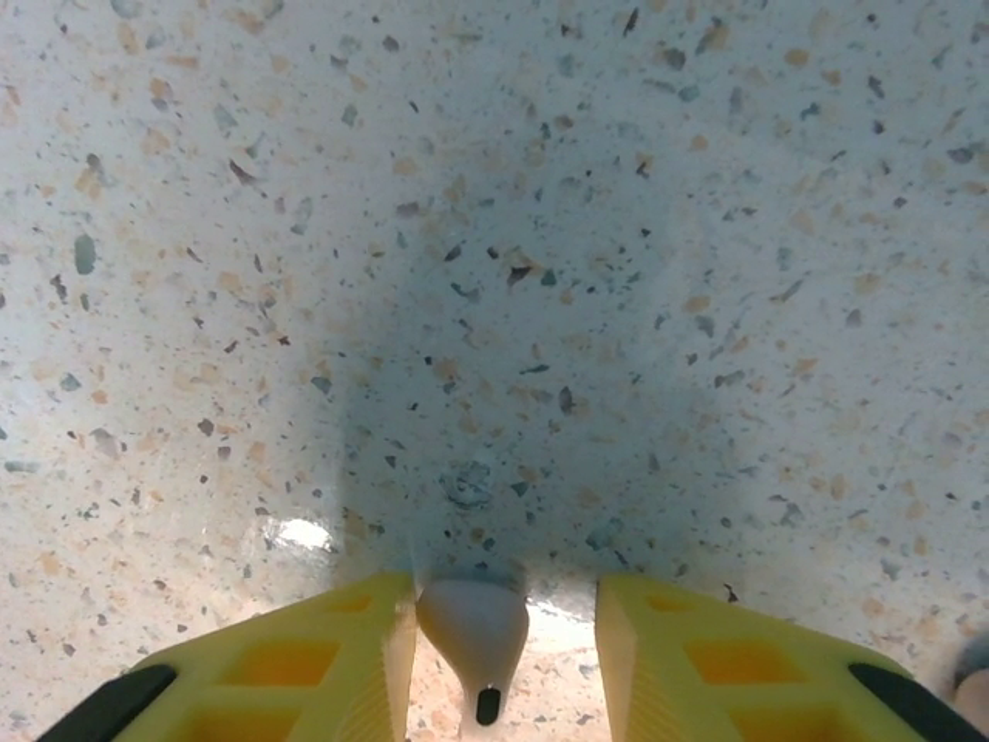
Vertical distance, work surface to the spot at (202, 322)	0.0 cm
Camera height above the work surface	8.2 cm
